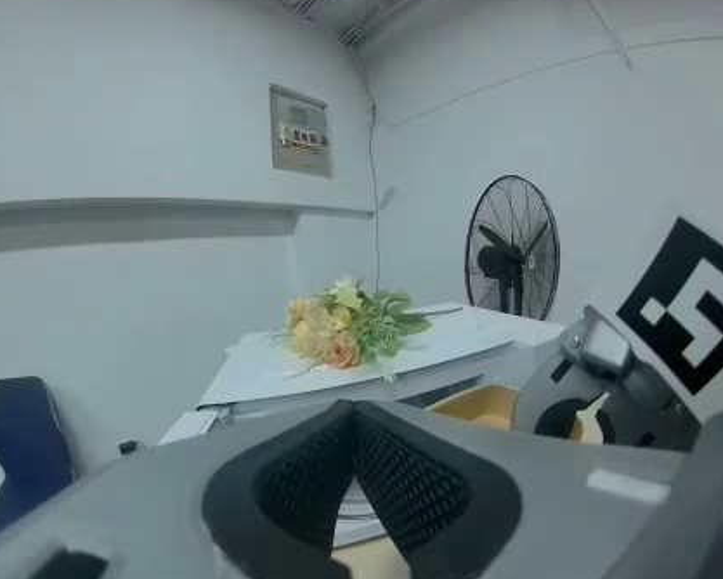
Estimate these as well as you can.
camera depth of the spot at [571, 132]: 108 cm
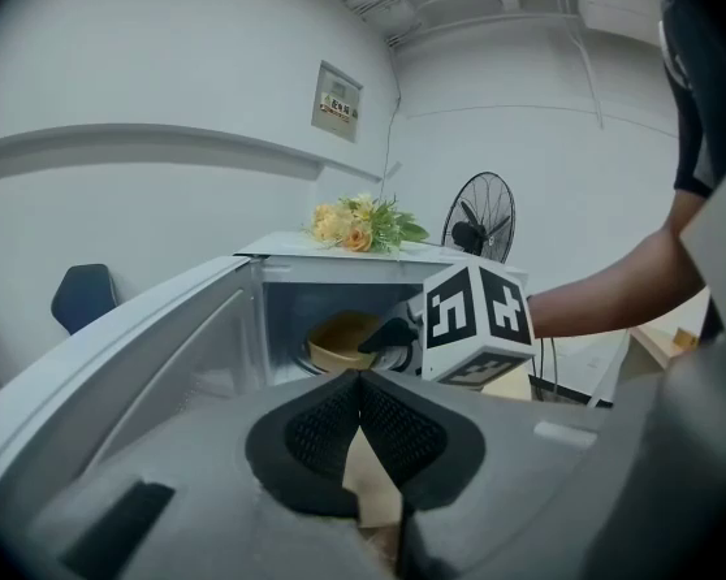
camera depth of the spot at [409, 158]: 157 cm
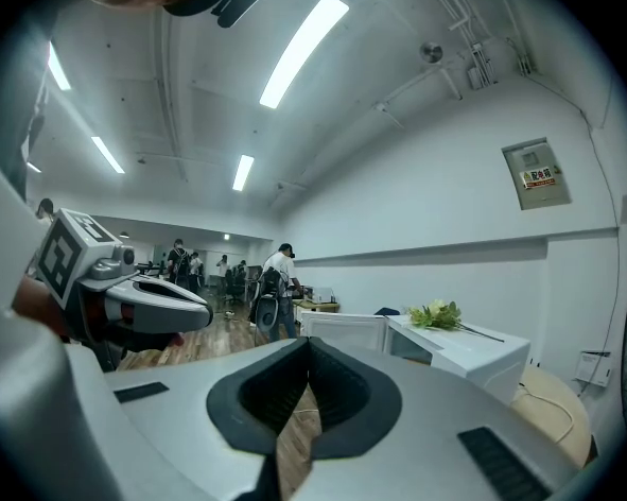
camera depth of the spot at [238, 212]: 405 cm
